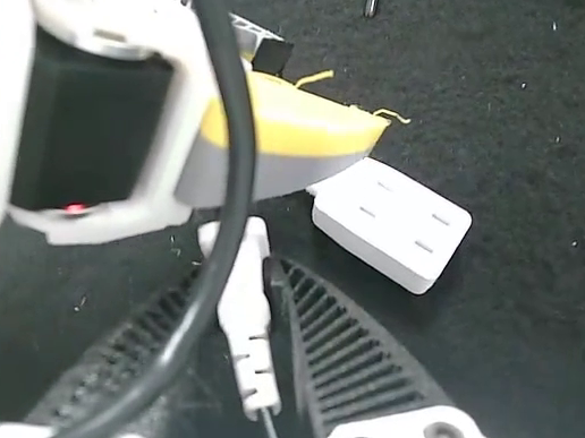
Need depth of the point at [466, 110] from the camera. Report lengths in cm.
21.4 centimetres
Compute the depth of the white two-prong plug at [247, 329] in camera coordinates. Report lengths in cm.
11.6 centimetres
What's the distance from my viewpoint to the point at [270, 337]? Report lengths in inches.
4.7 inches
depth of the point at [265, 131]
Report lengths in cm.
10.2 centimetres
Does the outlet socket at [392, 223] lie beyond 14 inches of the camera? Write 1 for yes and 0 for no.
0
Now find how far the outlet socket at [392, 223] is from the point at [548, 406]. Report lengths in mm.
73 millimetres
